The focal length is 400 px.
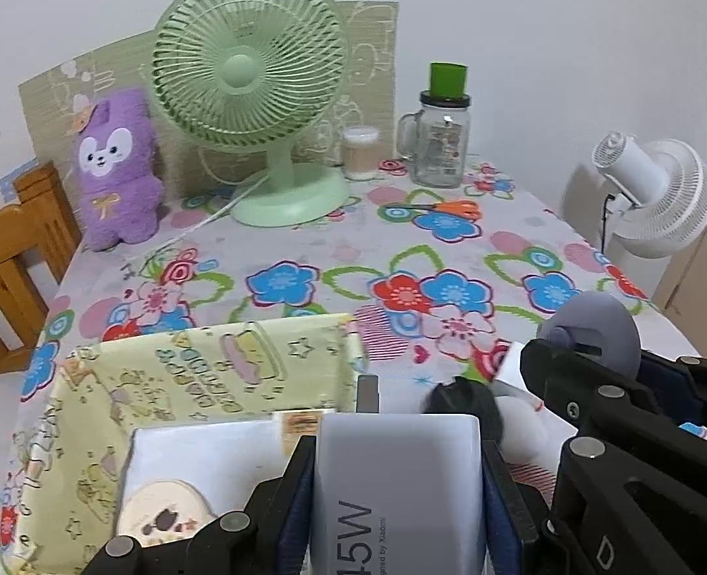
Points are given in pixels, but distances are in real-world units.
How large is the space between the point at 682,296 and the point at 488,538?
4.830 ft

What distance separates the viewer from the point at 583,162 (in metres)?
0.791

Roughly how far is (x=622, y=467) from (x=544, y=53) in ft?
2.620

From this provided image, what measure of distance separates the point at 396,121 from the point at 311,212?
0.260 metres

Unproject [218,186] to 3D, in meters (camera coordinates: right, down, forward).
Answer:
(-0.223, -0.171, 0.620)

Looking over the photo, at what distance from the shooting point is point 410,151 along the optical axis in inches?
22.87

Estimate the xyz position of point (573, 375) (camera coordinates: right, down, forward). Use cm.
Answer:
(6.2, 2.4, 9.9)

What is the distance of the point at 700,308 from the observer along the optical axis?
973 mm

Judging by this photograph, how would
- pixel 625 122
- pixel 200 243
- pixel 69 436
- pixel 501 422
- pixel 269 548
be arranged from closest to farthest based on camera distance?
1. pixel 269 548
2. pixel 69 436
3. pixel 501 422
4. pixel 200 243
5. pixel 625 122

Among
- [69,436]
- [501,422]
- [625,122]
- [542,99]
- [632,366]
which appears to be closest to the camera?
[632,366]

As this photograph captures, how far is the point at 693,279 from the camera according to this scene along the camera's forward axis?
3.238ft

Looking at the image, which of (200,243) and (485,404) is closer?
(485,404)

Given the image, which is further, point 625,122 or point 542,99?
point 625,122

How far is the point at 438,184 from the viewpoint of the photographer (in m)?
0.575

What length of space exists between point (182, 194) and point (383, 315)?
0.436m

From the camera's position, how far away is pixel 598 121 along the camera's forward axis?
2.387 ft

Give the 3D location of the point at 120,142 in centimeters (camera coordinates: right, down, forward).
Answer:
(-31.9, -20.7, 45.4)

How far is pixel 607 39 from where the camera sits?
59.3 cm

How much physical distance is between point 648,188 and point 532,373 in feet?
2.517

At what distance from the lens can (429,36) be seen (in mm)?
558

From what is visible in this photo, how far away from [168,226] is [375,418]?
20.88 inches

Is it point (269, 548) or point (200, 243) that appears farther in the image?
point (200, 243)

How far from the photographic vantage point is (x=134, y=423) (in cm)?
25.7
